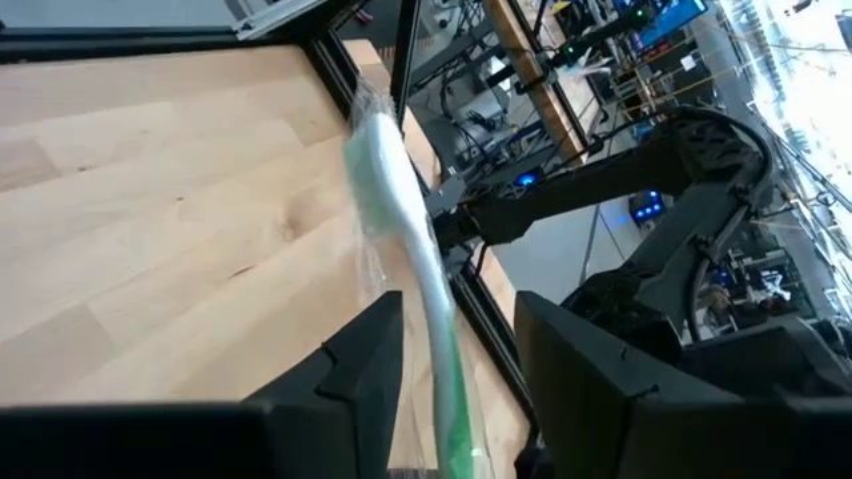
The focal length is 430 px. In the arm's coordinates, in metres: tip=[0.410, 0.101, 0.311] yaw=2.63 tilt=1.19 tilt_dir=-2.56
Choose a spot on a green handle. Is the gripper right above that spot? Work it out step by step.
Green handle: at (450, 386)
Going straight down, the gripper lands at: (71, 445)
Error right in the image ≈ 0.004 m
Error up in the image ≈ -0.016 m, ignoring height (the point only appears above the landing spot because of the viewpoint)
Image right, in the arm's axes = (cos(yaw), sin(yaw)) = (cos(2.63), sin(2.63)) = (-0.872, 0.490)
Image up, in the arm's axes = (-sin(yaw), cos(yaw)) = (-0.490, -0.872)
Move = error right × image right + error up × image up = 0.004 × (-0.872, 0.490) + (-0.016) × (-0.490, -0.872) = (0.004, 0.016) m
Target = tip + move = (0.410, 0.101) + (0.004, 0.016) = (0.414, 0.117) m
Length of the move = √(0.004² + 0.016²) = 0.016 m
Lined up (within 0.02 m)? 0.016 < 0.02, so yes
